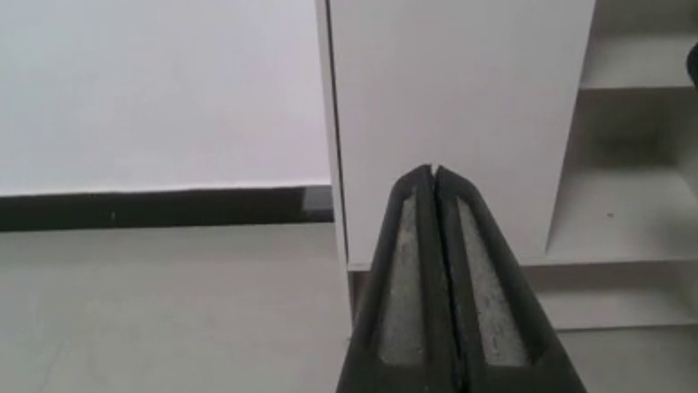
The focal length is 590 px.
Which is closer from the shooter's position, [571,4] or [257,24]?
[571,4]

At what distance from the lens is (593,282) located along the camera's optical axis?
2.212 ft

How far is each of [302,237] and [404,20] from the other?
399 millimetres

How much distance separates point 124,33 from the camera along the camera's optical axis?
2.180ft

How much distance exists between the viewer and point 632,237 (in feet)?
1.934

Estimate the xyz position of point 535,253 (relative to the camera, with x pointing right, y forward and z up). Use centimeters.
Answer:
(18.5, 57.0, -5.7)

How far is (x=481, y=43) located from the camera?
17.35 inches

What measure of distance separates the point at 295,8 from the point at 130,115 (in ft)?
0.795

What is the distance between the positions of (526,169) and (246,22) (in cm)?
34.9

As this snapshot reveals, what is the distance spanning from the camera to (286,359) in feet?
2.092

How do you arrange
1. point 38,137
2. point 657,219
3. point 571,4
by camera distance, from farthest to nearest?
point 38,137, point 657,219, point 571,4

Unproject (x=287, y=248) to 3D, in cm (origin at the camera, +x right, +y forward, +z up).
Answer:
(-7.9, 75.7, -6.7)

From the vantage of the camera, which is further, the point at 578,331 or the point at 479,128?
the point at 578,331

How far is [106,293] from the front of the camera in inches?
28.29

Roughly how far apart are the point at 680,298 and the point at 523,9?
1.426 ft

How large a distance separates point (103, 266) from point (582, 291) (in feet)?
1.931

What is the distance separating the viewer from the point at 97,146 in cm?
74.3

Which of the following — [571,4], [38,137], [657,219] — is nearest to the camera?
[571,4]

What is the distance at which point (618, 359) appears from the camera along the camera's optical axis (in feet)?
2.028

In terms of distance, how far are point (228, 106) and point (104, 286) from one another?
0.872 ft

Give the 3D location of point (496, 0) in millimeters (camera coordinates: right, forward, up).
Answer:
(106, 422, 142)

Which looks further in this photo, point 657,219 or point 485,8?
point 657,219

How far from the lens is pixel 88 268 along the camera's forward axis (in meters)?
0.749
